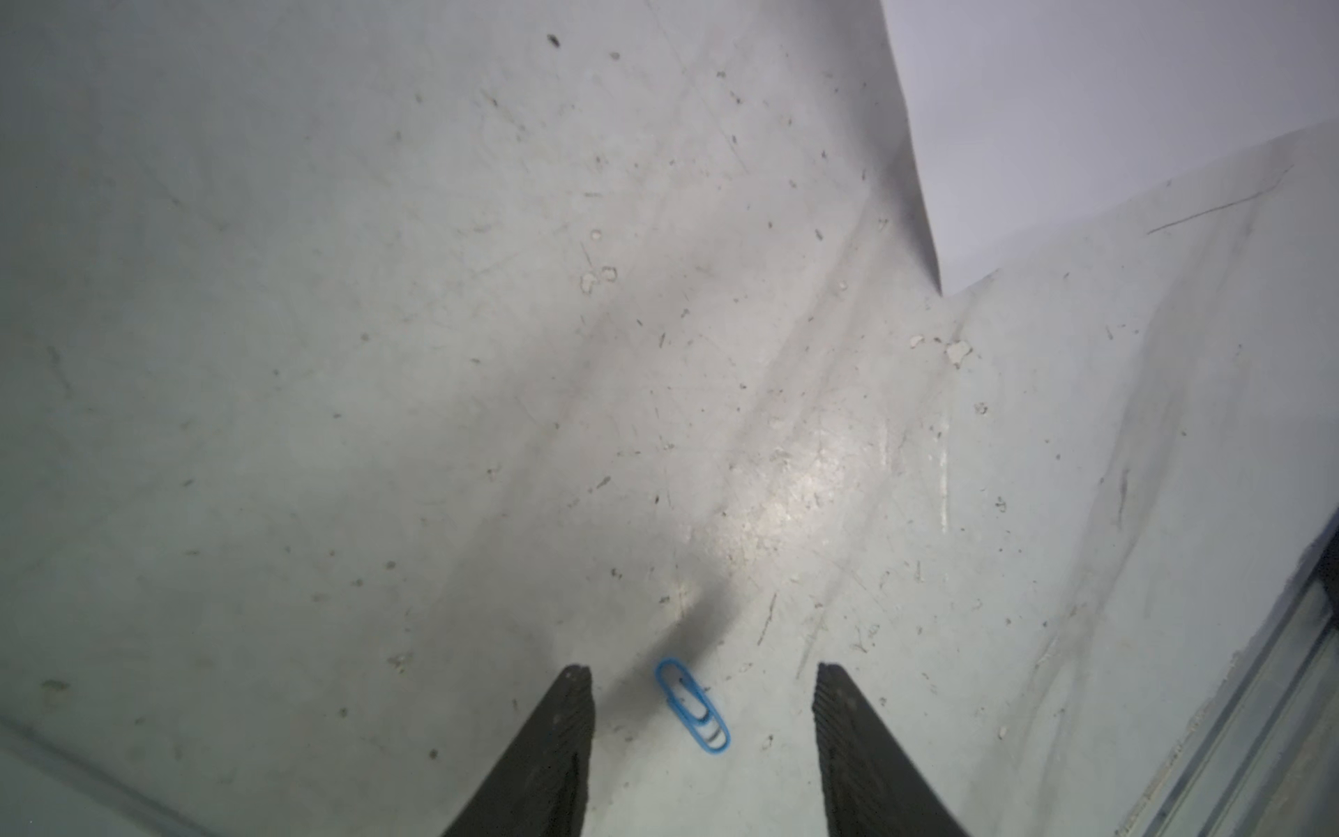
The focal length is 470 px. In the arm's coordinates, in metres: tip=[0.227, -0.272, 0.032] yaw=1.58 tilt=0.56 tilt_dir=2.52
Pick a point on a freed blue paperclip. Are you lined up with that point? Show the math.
Freed blue paperclip: at (692, 705)
Going straight down, the gripper lands at: (669, 646)
Offset right in the image ≈ 0.007 m
Offset up in the image ≈ -0.014 m
Image right, in the arm's axes = (cos(yaw), sin(yaw)) = (cos(1.58), sin(1.58)) = (-0.009, 1.000)
Image up, in the arm's axes = (-sin(yaw), cos(yaw)) = (-1.000, -0.009)
Move = offset right × image right + offset up × image up = 0.007 × (-0.009, 1.000) + (-0.014) × (-1.000, -0.009) = (0.014, 0.007) m
Goal = tip + move = (0.227, -0.272) + (0.014, 0.007) = (0.241, -0.265) m
Length of the move = √(0.014² + 0.007²) = 0.016 m
Lined up (within 0.02 m)? 0.016 < 0.02, so yes
